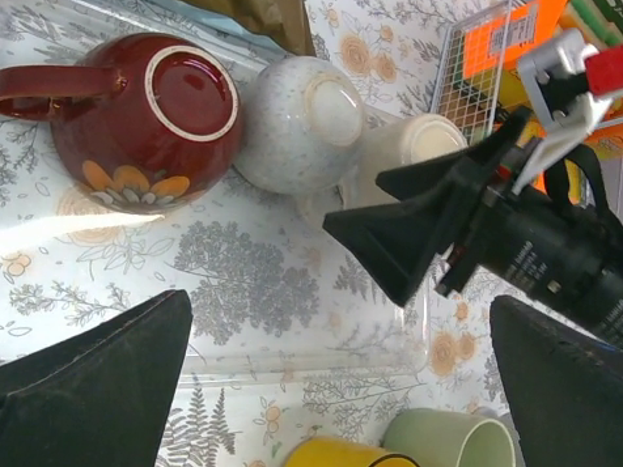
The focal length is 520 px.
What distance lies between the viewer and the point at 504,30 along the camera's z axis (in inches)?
20.38

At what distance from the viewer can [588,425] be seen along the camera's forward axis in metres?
0.086

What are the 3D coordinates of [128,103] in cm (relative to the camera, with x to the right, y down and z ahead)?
(-9.6, -6.8, 27.7)

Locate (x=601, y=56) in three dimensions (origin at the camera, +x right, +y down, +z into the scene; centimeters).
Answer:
(12.6, -7.7, 21.5)

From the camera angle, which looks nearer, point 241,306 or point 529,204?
point 529,204

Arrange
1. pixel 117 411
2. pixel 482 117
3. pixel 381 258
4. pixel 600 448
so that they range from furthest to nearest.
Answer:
1. pixel 482 117
2. pixel 381 258
3. pixel 117 411
4. pixel 600 448

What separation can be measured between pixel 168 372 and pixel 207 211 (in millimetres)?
256

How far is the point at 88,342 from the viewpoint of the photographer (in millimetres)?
103

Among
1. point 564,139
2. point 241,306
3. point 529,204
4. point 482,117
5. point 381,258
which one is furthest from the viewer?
point 482,117

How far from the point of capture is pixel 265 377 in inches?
15.61

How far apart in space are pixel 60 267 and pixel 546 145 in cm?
28.4

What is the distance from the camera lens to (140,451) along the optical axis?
0.117m

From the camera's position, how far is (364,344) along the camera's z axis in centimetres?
46.2

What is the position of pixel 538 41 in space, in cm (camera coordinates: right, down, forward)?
(21.8, -18.4, 47.9)

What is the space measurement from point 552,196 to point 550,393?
20.3 cm

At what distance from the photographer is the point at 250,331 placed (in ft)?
1.290

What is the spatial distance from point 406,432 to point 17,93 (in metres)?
0.386

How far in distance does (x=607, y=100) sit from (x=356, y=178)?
0.761 ft

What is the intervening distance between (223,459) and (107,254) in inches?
6.56

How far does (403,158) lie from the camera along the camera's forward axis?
392mm

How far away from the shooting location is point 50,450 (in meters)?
0.082

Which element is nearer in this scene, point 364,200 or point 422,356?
point 364,200

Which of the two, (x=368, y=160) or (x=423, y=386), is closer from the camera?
(x=368, y=160)
